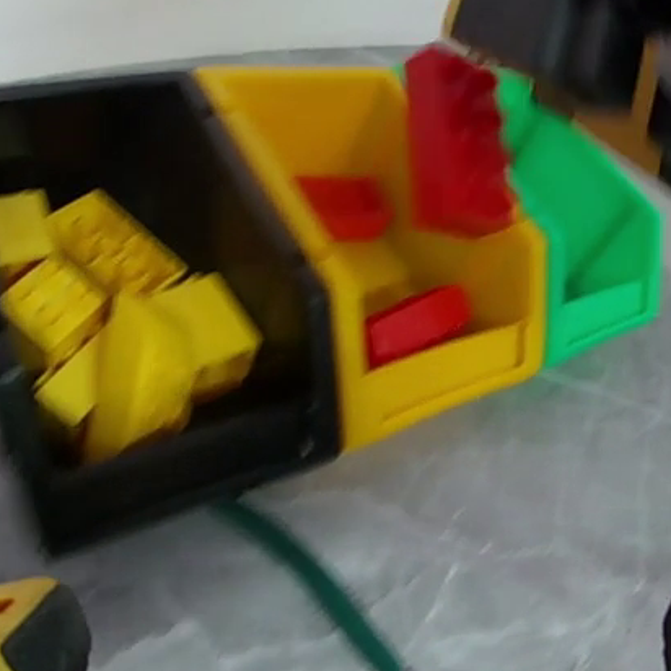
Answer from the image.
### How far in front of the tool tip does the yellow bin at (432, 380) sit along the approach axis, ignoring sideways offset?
The yellow bin at (432, 380): 7.0 in.

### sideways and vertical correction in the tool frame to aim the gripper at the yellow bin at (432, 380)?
Move 0.8 in to the right and 3.2 in down.

